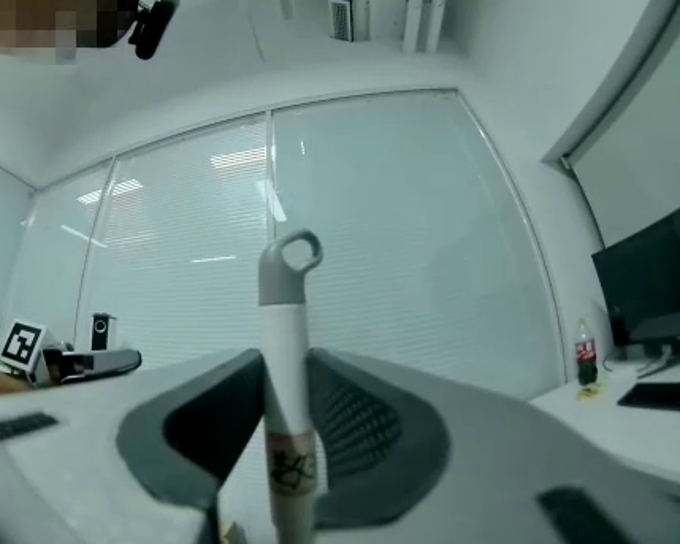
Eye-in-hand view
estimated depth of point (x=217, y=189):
1.01 m
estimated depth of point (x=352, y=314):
0.90 m
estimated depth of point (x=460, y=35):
1.17 m
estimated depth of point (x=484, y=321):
0.88 m
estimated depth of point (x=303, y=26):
1.36 m
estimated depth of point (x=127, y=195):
1.01 m
